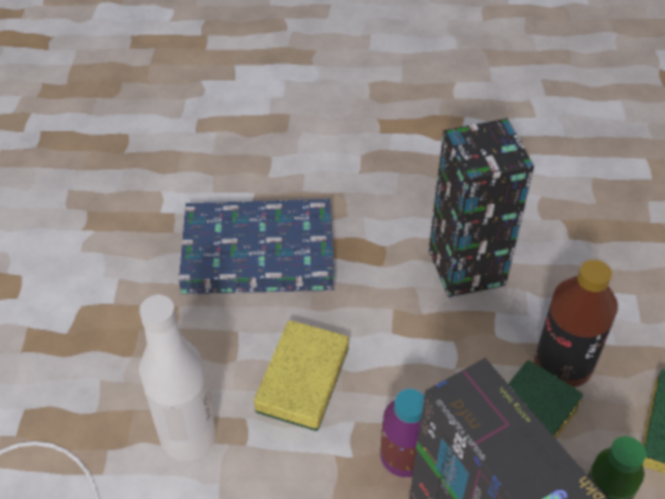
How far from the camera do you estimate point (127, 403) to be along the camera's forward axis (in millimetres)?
1011

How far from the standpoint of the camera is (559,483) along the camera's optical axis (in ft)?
2.14

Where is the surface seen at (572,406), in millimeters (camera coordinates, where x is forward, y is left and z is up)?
(974, -244, -160)

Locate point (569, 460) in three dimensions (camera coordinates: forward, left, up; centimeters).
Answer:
(66.4, -16.4, -14.7)

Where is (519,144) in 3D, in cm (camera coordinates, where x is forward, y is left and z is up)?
(97.7, -19.2, 10.9)

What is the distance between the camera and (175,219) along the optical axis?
1.18 meters

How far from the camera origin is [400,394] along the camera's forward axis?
2.944 feet

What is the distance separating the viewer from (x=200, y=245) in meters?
1.12

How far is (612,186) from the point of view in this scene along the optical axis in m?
1.22

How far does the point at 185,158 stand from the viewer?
1.25m

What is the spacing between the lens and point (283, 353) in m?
1.02

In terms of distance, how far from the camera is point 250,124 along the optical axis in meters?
1.29

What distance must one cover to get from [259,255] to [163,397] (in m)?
0.28
